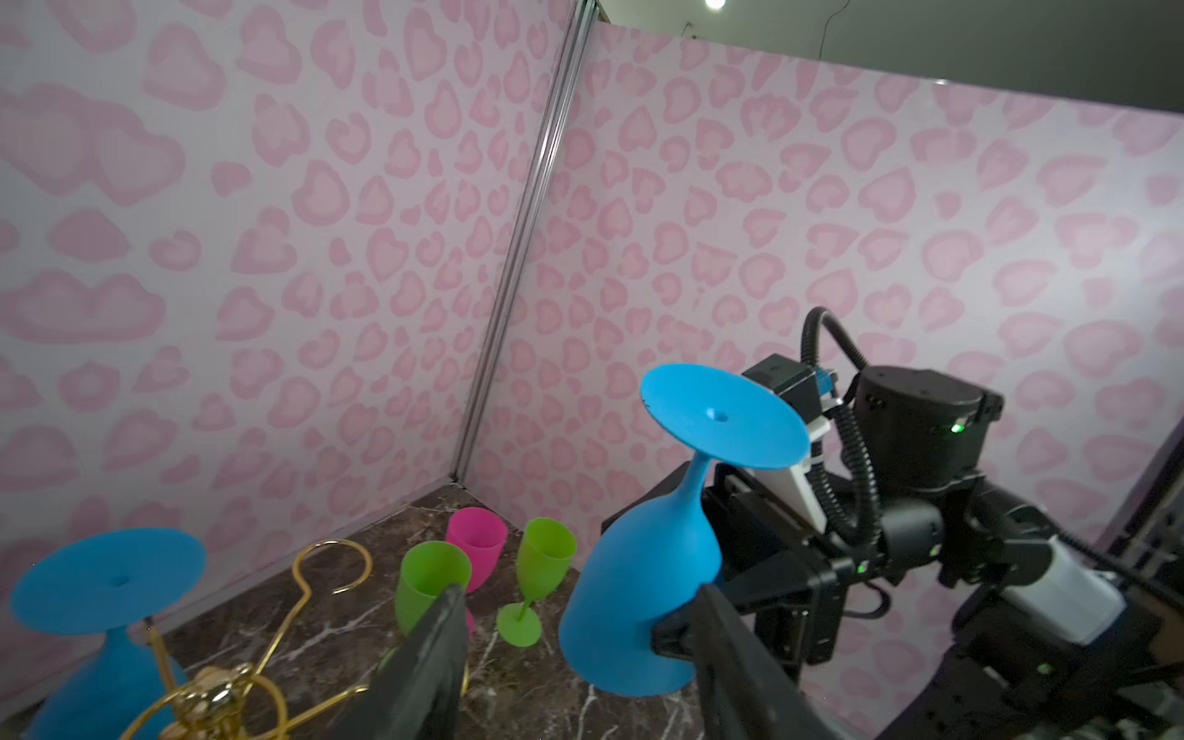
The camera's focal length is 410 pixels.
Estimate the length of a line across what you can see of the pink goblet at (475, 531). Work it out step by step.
Actual span ~ 9.4 cm
Opposite edges: (466, 508), (492, 572)
Span in pixels = sqrt((492 - 466)**2 + (572 - 508)**2) = 69 px
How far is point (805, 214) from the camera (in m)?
0.685
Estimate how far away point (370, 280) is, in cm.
61.5
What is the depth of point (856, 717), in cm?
72.3
